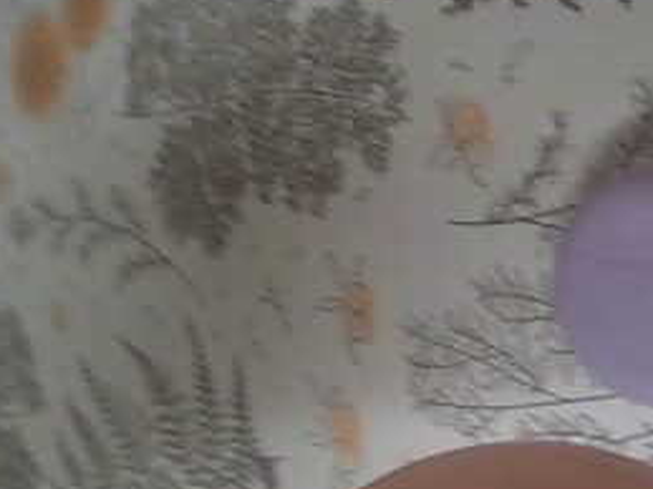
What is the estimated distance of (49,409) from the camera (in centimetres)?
41.1

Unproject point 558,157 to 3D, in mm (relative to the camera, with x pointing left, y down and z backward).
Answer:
(-54, -20, -223)

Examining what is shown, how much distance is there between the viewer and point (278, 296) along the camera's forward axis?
0.988ft

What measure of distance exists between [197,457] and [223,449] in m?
0.01

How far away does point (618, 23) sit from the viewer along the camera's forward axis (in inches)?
8.26

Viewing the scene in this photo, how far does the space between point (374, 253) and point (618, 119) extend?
0.274ft

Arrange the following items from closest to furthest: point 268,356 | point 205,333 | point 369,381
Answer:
point 369,381, point 268,356, point 205,333

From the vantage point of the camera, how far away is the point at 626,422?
213 mm

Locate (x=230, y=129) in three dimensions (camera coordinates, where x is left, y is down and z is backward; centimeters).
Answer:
(2.8, -3.5, -31.4)

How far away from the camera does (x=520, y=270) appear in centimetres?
23.3

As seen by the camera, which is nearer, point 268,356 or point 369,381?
point 369,381

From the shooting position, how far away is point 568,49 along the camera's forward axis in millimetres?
220

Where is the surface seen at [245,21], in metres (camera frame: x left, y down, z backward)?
(0.023, -0.066, -0.305)

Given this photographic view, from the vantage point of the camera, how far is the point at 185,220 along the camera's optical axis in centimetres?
33.4

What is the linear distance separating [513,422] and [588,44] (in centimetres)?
9.2

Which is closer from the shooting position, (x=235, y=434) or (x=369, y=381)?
(x=369, y=381)

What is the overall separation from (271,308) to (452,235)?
3.02 inches

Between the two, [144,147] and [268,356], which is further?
[144,147]

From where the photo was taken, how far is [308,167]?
0.29m

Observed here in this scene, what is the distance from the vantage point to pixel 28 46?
0.40m

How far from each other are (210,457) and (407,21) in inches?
6.30

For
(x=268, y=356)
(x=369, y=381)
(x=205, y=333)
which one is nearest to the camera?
(x=369, y=381)

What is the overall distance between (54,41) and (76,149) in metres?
0.04
